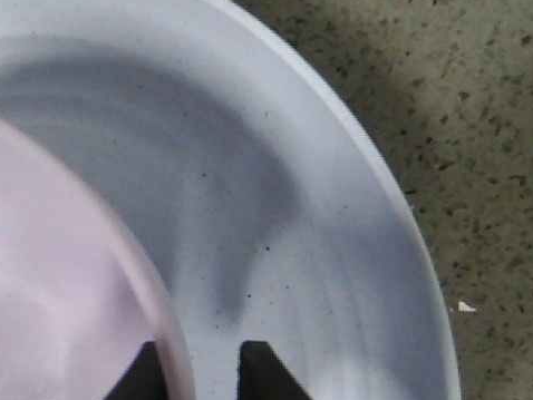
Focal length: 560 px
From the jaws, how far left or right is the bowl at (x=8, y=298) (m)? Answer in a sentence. For the fingers to line up with the bowl at (x=8, y=298), the hand should shift 0.053 m to the left.
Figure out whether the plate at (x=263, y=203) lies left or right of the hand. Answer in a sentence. To line up with the plate at (x=263, y=203), the gripper must shift right.
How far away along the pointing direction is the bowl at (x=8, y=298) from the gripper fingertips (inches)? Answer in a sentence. Only counting the approach direction, the bowl at (x=8, y=298) is forward of the fingertip plane by 1.3 in.
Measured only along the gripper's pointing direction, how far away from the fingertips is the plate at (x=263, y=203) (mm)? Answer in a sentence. Moving straight along its axis, the tool tip reaches the level of the plate at (x=263, y=203) after 28 mm.
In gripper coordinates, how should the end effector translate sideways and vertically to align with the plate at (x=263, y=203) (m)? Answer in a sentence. Move the gripper 0.014 m to the right and 0.031 m up.
